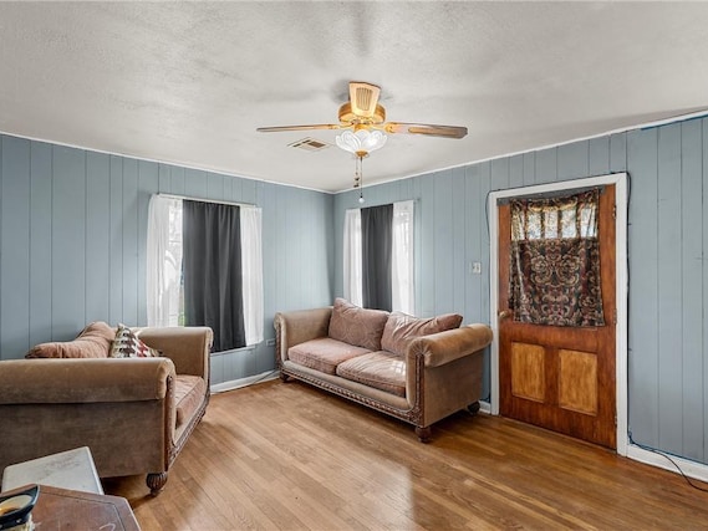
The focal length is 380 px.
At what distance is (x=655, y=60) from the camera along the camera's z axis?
1.89 m

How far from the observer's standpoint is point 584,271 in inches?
120

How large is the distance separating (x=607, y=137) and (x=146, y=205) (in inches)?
162

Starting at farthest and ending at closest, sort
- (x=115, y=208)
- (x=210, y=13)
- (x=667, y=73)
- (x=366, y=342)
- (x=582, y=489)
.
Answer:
(x=366, y=342) → (x=115, y=208) → (x=582, y=489) → (x=667, y=73) → (x=210, y=13)

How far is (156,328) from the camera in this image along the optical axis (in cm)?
339

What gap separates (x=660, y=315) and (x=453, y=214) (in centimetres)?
192

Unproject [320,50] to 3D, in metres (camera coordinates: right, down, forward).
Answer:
(-0.16, -1.02, 1.79)

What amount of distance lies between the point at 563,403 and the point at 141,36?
150 inches

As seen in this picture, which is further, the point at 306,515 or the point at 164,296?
the point at 164,296

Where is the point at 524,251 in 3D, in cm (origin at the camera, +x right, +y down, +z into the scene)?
(154, -12, 341)

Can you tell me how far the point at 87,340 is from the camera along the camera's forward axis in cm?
279

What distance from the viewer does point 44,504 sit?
1.08m

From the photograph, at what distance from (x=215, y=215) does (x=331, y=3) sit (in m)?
3.10

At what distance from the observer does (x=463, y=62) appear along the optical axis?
1920 millimetres

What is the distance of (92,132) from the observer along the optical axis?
2944 mm

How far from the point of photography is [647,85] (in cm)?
215

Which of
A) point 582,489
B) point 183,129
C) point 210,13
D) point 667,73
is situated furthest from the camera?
point 183,129

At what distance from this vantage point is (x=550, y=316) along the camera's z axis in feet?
10.6

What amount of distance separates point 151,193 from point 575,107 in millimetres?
3711

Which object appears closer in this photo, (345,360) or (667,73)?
(667,73)

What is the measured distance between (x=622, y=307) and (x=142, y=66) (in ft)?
11.7

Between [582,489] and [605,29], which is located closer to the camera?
[605,29]

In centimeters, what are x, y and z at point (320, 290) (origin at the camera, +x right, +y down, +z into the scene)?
(-47, 35, 528)
